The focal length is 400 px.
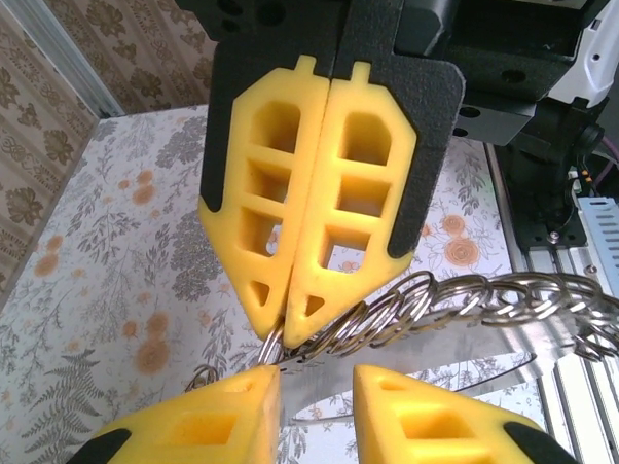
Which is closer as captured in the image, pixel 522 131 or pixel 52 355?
pixel 522 131

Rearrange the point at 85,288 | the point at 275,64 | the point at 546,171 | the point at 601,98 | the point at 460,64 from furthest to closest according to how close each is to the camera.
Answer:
the point at 85,288
the point at 546,171
the point at 601,98
the point at 460,64
the point at 275,64

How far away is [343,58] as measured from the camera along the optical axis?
8.0 cm

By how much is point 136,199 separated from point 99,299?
18.1 cm

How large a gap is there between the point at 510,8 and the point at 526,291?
6.8 cm

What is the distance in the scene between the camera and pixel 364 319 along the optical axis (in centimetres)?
10.2

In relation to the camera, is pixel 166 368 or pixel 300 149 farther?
pixel 166 368

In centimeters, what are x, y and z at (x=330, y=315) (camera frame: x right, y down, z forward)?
(0.5, 1.9, 9.3)

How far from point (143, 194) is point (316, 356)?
0.628 meters

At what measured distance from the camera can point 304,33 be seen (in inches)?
3.25

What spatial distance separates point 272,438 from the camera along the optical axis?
0.297 ft

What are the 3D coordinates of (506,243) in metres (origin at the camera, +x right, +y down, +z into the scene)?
(0.238, 0.014, 0.483)

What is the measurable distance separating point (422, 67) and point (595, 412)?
16.82 inches

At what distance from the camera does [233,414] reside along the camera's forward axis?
0.069m

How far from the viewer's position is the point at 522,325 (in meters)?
0.103

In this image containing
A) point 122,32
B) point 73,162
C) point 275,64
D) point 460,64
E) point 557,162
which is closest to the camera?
point 275,64

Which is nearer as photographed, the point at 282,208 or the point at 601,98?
the point at 282,208

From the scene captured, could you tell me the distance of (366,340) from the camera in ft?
0.335

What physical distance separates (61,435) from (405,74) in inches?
22.00

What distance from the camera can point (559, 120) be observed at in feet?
1.285

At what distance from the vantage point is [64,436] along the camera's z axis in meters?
0.458

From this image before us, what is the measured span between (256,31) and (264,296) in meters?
0.060

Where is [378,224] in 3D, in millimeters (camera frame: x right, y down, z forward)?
(15, -2, 86)
